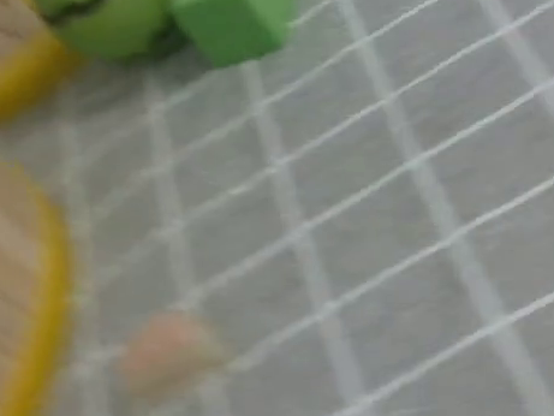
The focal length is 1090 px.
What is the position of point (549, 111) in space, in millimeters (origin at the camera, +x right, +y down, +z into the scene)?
(84, -30, 339)

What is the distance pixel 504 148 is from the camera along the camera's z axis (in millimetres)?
342

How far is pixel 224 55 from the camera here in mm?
474

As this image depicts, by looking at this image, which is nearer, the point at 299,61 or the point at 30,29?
the point at 299,61

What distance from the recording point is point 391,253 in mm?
348

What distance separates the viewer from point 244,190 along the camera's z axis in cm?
42.0

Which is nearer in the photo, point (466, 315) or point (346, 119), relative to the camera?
point (466, 315)

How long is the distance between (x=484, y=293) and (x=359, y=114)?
0.355 ft

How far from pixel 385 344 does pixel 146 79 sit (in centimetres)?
23.9

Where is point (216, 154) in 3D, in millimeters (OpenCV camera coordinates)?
(-25, -22, 447)

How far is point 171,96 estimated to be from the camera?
49.8cm

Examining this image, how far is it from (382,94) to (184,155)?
10.2 centimetres

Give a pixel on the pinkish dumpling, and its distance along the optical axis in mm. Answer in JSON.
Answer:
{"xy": [168, 356], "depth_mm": 395}

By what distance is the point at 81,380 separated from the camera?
0.423 meters

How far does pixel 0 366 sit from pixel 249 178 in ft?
0.383

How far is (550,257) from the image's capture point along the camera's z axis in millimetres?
305

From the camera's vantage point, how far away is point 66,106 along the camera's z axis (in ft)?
1.818
